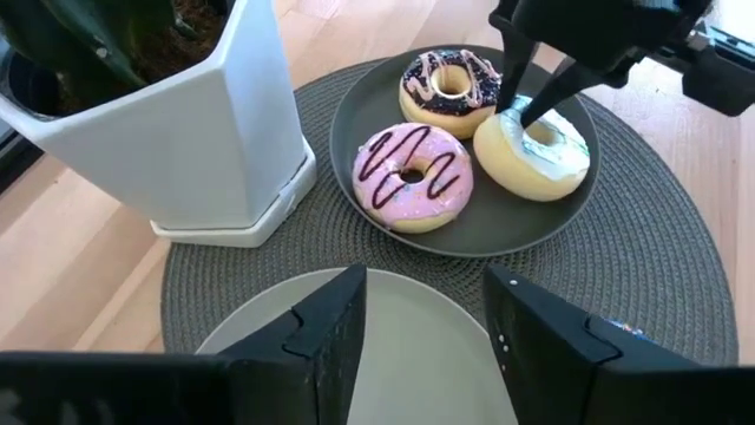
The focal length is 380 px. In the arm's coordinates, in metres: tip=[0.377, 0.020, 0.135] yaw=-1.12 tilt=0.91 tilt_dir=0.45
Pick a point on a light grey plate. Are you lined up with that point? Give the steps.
Light grey plate: pixel (401, 319)
Where the gripper would land if it went straight down: (399, 370)
Gap right in the image ≈ 0.002 m
Gap up in the image ≈ 0.029 m
Image right, in the arm's axes = (cos(yaw), sin(yaw)) = (cos(-1.12), sin(-1.12)) = (0.436, -0.900)
Image up, in the arm's axes = (-sin(yaw), cos(yaw)) = (0.900, 0.436)
Move = gap right × image right + gap up × image up = 0.002 × (0.436, -0.900) + 0.029 × (0.900, 0.436) = (0.027, 0.011) m
New position = tip + move = (0.377, 0.020) + (0.027, 0.011) = (0.404, 0.031) m
Length of the move = √(0.027² + 0.011²) = 0.029 m
Lined up (within 0.02 m)? 0.029 ≥ 0.02, so no
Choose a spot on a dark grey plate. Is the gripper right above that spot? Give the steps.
Dark grey plate: pixel (473, 230)
Where the gripper would land if it went straight down: (399, 370)
Gap right in the image ≈ 0.053 m
Gap up in the image ≈ 0.090 m
Image right, in the arm's axes = (cos(yaw), sin(yaw)) = (cos(-1.12), sin(-1.12)) = (0.436, -0.900)
Image up, in the arm's axes = (-sin(yaw), cos(yaw)) = (0.900, 0.436)
Move = gap right × image right + gap up × image up = 0.053 × (0.436, -0.900) + 0.090 × (0.900, 0.436) = (0.104, -0.008) m
New position = tip + move = (0.377, 0.020) + (0.104, -0.008) = (0.481, 0.012) m
Length of the move = √(0.104² + (-0.008)²) = 0.104 m
Lined up (within 0.02 m)? 0.104 ≥ 0.02, so no
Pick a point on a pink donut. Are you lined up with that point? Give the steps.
Pink donut: pixel (412, 177)
Where the gripper would land if it went straight down: (399, 370)
Gap right in the image ≈ 0.011 m
Gap up in the image ≈ 0.120 m
Image right, in the arm's axes = (cos(yaw), sin(yaw)) = (cos(-1.12), sin(-1.12)) = (0.436, -0.900)
Image up, in the arm's axes = (-sin(yaw), cos(yaw)) = (0.900, 0.436)
Move = gap right × image right + gap up × image up = 0.011 × (0.436, -0.900) + 0.120 × (0.900, 0.436) = (0.113, 0.042) m
New position = tip + move = (0.377, 0.020) + (0.113, 0.042) = (0.490, 0.062) m
Length of the move = √(0.113² + 0.042²) = 0.121 m
Lined up (within 0.02 m)? 0.121 ≥ 0.02, so no
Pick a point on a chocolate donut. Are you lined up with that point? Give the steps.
Chocolate donut: pixel (446, 80)
Where the gripper would land if it went straight down: (399, 370)
Gap right in the image ≈ 0.042 m
Gap up in the image ≈ 0.208 m
Image right, in the arm's axes = (cos(yaw), sin(yaw)) = (cos(-1.12), sin(-1.12)) = (0.436, -0.900)
Image up, in the arm's axes = (-sin(yaw), cos(yaw)) = (0.900, 0.436)
Move = gap right × image right + gap up × image up = 0.042 × (0.436, -0.900) + 0.208 × (0.900, 0.436) = (0.206, 0.053) m
New position = tip + move = (0.377, 0.020) + (0.206, 0.053) = (0.583, 0.073) m
Length of the move = √(0.206² + 0.053²) = 0.213 m
Lined up (within 0.02 m)? 0.213 ≥ 0.02, so no
